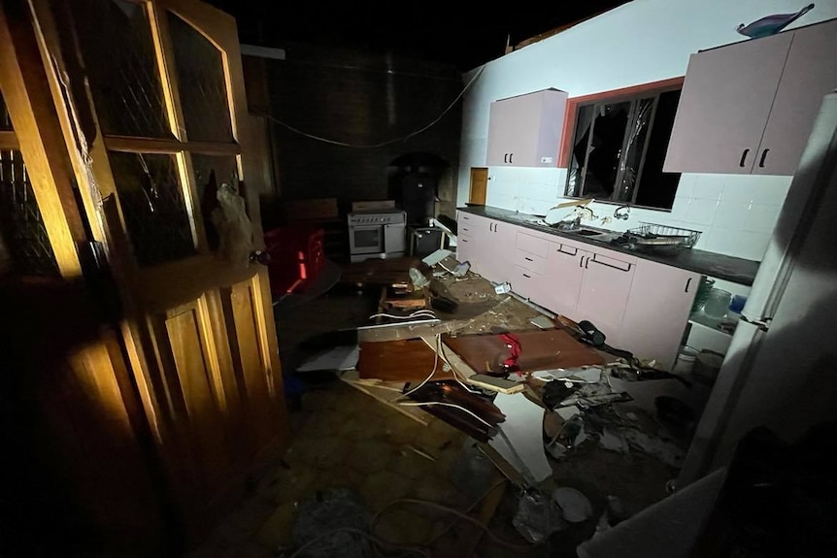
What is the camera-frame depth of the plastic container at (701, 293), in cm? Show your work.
Edges: (709, 278), (694, 313)
Real span across the line of sight ≈ 26.3 cm
Span in the image = √((709 - 694)² + (313 - 278)²) = 38 px
Focal length ≈ 330 px
Distance = focal length × real span / span in the image = 330 × 26.3 / 38 = 228.4 cm
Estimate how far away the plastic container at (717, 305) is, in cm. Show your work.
Edges: (721, 289), (712, 319)
Real span across the line of sight ≈ 22.1 cm
Span in the image = √((721 - 712)² + (319 - 289)²) = 31 px
Distance = focal length × real span / span in the image = 330 × 22.1 / 31 = 235.3 cm
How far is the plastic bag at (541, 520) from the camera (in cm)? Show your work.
Edges: (534, 491), (534, 544)
Real span across the line of sight ≈ 23.2 cm
Span in the image = 544 - 491 = 53 px
Distance = focal length × real span / span in the image = 330 × 23.2 / 53 = 144.5 cm
